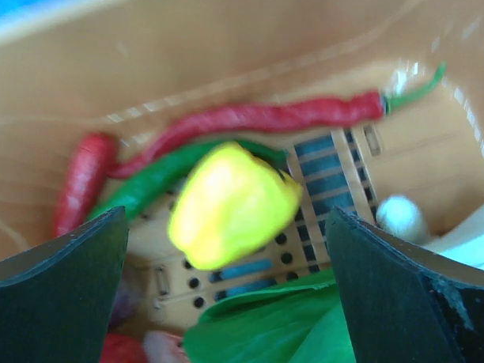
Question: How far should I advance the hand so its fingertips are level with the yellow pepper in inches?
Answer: 1.6 inches

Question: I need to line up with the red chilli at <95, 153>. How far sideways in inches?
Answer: left: 4.0 inches

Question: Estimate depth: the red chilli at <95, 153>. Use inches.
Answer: 10.2 inches

